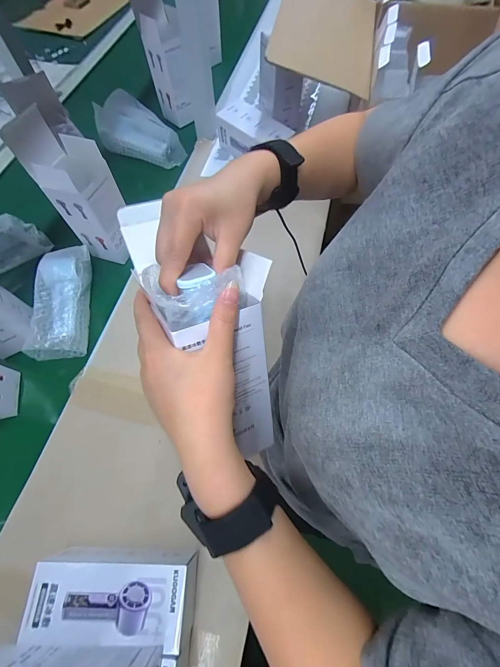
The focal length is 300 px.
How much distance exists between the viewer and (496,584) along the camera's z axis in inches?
4.26

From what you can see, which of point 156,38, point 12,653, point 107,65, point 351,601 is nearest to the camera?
point 351,601

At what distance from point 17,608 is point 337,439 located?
1.544ft

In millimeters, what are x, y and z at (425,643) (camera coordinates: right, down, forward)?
(86, 152, 145)

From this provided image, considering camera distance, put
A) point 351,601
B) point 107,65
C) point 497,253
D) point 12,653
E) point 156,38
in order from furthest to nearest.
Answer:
1. point 107,65
2. point 156,38
3. point 12,653
4. point 351,601
5. point 497,253

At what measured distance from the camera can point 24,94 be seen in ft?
1.444

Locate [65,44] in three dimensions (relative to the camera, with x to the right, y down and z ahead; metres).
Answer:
(-0.583, -0.912, 0.934)

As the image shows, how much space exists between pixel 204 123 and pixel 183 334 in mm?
961

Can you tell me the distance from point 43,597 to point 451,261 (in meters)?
0.472

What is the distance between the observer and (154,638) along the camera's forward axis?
11.44 inches

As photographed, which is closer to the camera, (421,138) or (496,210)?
(496,210)

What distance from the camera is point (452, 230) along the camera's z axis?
0.533 ft

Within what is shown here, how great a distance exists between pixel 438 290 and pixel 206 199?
0.161 metres

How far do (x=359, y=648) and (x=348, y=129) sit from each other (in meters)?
0.414

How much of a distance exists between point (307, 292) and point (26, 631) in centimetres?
42.8

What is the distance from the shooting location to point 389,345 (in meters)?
0.164

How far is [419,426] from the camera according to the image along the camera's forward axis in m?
0.138

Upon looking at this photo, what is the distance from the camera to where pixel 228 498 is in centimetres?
17.7

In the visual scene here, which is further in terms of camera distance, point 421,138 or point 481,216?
point 421,138

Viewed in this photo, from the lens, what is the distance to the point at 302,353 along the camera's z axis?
0.714ft

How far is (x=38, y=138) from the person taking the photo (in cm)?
42.2

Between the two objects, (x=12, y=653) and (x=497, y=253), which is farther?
(x=12, y=653)

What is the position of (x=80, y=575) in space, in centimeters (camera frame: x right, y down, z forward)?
(-18.0, 25.6, 31.4)
